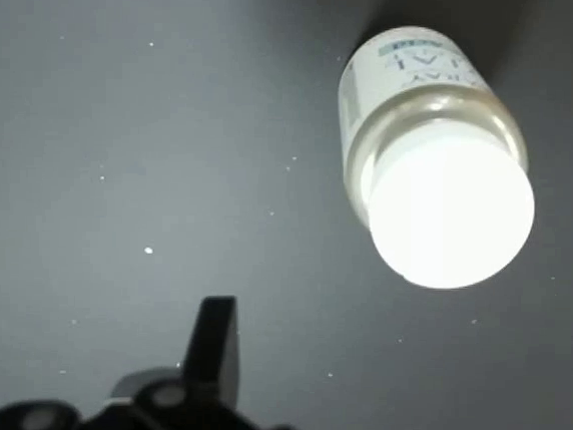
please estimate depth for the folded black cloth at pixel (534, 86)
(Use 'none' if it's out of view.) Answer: none
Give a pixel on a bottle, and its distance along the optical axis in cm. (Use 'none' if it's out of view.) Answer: (424, 118), 20cm
